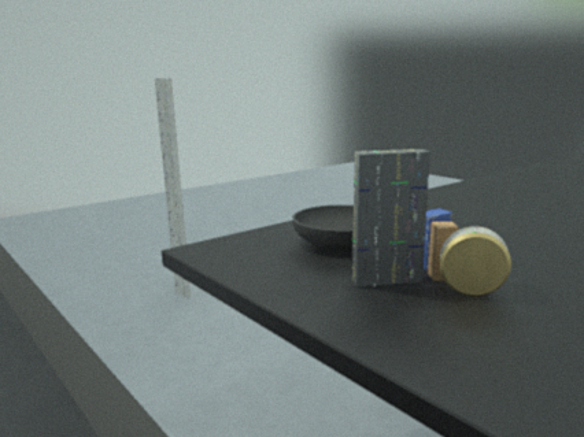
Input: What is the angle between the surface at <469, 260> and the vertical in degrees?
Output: 0
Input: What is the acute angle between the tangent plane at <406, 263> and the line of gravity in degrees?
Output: 0
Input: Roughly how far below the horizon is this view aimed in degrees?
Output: 15
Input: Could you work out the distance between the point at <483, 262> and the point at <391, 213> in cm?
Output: 12.9
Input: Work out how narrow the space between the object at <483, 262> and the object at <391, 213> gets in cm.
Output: 2.2
